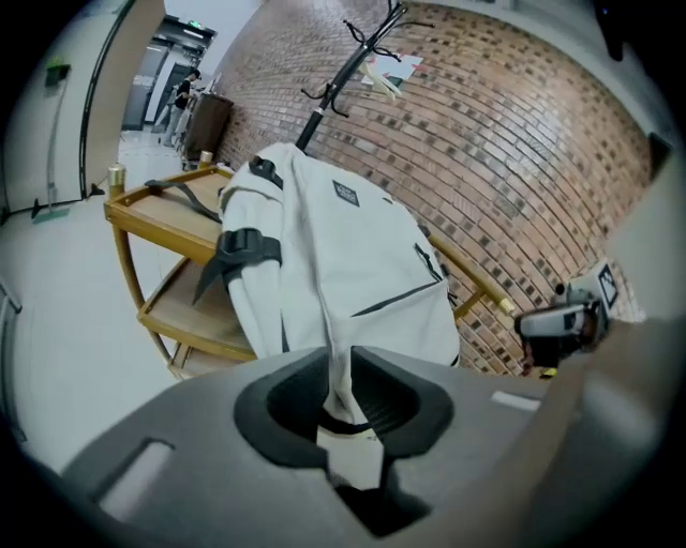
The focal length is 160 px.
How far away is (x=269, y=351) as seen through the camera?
10.2 cm

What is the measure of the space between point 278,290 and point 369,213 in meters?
0.16

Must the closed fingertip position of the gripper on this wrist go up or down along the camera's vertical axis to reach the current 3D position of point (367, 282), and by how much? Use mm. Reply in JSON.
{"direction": "up", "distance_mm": 43}

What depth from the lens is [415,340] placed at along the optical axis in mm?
162

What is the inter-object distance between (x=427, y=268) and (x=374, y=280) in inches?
5.40

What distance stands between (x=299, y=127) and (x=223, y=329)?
1.32 m

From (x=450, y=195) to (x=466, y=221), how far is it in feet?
0.44

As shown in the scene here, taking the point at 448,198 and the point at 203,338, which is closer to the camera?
the point at 203,338

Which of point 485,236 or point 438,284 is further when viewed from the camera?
point 485,236

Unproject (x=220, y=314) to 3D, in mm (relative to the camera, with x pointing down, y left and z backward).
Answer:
(94, 268, -300)

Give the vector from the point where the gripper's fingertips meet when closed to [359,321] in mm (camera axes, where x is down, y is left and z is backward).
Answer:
(-10, -7, -26)

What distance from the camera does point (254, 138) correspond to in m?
1.18

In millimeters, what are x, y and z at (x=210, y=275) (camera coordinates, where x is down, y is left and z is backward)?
(4, 114, -117)

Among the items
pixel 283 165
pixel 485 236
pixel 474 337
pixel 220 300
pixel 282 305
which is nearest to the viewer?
pixel 282 305

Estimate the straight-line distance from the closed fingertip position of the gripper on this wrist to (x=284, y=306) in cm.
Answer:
5.8

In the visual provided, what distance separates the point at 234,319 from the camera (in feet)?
1.03

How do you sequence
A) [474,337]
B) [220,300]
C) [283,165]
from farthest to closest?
[474,337] → [220,300] → [283,165]

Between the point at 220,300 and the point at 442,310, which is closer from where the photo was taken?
the point at 442,310

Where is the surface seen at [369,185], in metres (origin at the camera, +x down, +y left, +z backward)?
(-0.179, -0.056, -0.310)

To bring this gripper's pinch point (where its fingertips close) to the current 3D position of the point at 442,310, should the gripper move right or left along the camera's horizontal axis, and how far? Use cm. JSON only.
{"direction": "right", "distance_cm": 14.6}

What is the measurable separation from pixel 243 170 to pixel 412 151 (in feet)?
2.64

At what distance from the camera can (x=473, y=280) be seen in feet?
1.12

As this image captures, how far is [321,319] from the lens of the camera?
0.12 m

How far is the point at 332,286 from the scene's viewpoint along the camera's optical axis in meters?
0.13

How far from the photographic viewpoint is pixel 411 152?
64.1 centimetres

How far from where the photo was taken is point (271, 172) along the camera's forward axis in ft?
0.57

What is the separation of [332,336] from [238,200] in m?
0.16
